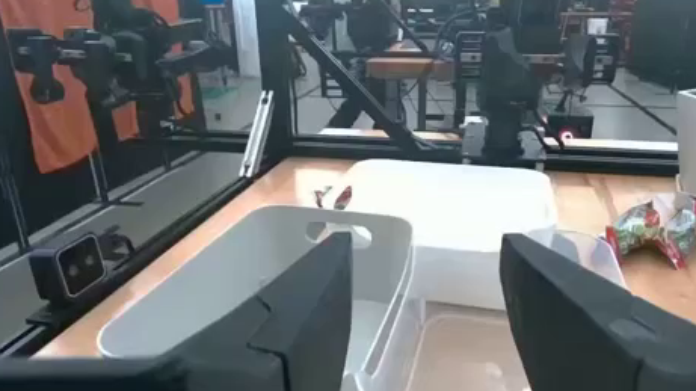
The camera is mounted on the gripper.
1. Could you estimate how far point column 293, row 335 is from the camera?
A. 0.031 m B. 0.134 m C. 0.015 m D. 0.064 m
D. 0.064 m
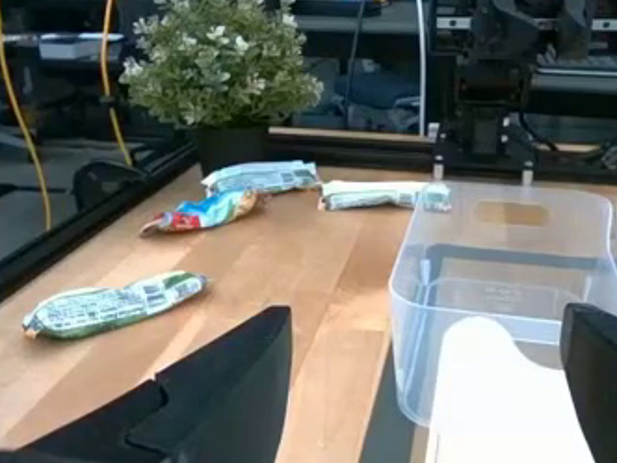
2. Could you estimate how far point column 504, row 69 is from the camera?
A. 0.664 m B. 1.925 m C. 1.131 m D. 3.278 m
A. 0.664 m
